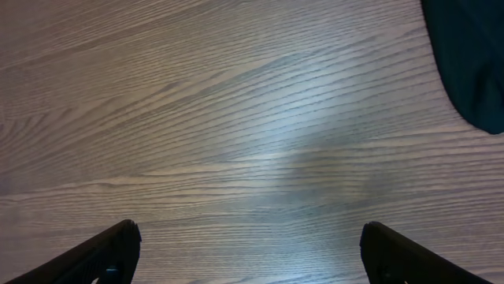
To get my fingers lined up with the black garment at (465, 20), which way and how far do I move sideways? Round it. Reply in plain English.
Should be 23 cm to the right.
What's the end-effector-frame vertical offset between the gripper's line and the black garment at (465, 20)? Round it. Reply in plain English.
Nudge it 8 cm up.
After a 50 cm push forward along its pointing axis, is the end effector still shy of the black garment at (465, 20)?
No.
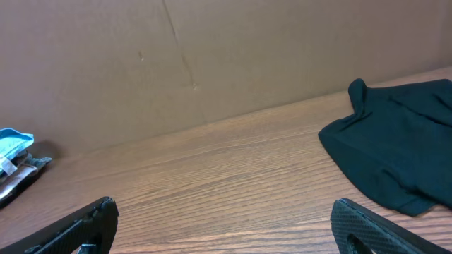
To get my fingers lined up with the black garment at (386, 144), which way and how far do I move sideways? Round it. Reply in plain English.
Should be 25 cm to the right.
After a 50 cm push forward along its pointing axis, is the end effector still shy of the black garment at (386, 144)?
No.
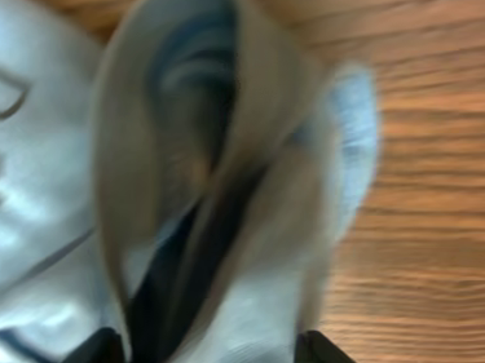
To get my fingers lined up with the cloth at (60, 191), which way and how far do I move sideways? Round it. Reply in plain English.
Should be 4 cm to the left.
After a 5 cm push forward along its pointing axis, is the end effector still shy of the cloth at (60, 191)?
No.
